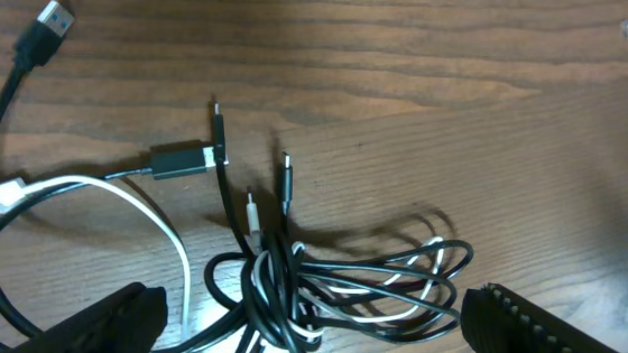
The depth of point (405, 270) is 22.7 cm.
Along the camera's viewing axis, point (195, 250) is 20.7 cm out.
From the look of it, point (606, 257) is 31.2 cm from the camera.
Between point (523, 281) and point (305, 272), the nearer to the camera turns out to be point (305, 272).
